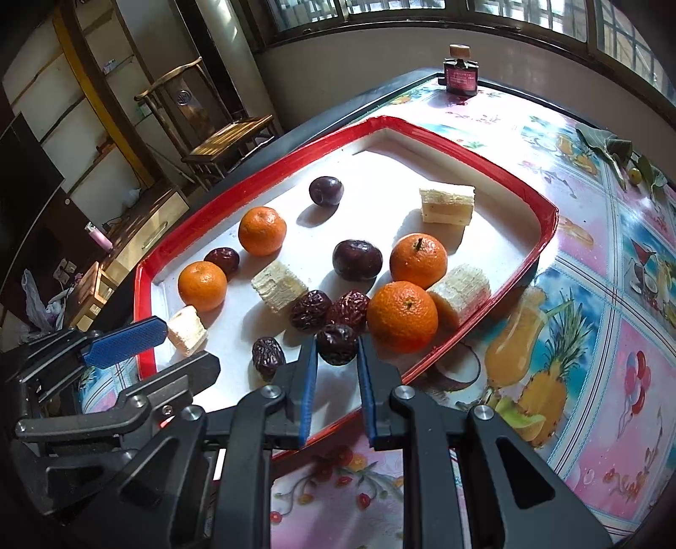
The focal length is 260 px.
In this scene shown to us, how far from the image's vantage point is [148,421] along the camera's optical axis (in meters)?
0.06

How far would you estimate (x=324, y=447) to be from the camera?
11.4 cm

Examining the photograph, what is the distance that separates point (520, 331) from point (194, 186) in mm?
1909

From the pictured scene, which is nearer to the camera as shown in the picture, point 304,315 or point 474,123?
point 304,315

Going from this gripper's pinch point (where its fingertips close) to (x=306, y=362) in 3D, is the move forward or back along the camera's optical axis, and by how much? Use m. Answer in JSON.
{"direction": "back", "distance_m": 0.035}

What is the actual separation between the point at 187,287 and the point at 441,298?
0.15 metres

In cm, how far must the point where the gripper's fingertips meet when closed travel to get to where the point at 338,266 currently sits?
4.9

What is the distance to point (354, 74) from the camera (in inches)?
41.39

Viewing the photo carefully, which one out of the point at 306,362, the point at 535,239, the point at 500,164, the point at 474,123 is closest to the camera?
the point at 306,362

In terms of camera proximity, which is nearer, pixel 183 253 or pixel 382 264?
pixel 382 264

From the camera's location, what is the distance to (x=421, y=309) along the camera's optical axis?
4.44 inches

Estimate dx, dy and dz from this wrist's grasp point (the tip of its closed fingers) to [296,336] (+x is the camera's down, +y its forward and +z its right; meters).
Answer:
(-0.002, 0.021, -0.024)

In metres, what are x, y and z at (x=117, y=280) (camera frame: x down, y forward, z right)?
(0.011, 1.140, -1.292)

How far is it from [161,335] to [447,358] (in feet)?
0.55

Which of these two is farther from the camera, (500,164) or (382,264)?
(500,164)

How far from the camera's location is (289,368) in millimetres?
92

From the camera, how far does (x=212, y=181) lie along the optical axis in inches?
47.64

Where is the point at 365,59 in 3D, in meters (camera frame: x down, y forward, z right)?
(-1.080, 0.940, 0.149)

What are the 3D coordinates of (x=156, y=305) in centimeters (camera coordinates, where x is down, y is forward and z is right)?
(2.5, 19.2, -15.9)

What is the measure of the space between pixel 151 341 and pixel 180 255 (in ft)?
0.36

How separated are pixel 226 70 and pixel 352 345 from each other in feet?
5.66

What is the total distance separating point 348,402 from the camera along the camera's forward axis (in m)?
0.12

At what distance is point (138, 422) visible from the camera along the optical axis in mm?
58

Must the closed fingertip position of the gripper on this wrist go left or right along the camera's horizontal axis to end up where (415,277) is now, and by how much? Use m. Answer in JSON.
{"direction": "right", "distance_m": 0.041}

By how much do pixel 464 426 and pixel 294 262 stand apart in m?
0.15

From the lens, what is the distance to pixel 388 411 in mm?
71

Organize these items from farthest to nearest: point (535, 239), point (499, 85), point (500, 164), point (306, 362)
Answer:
point (499, 85), point (500, 164), point (535, 239), point (306, 362)
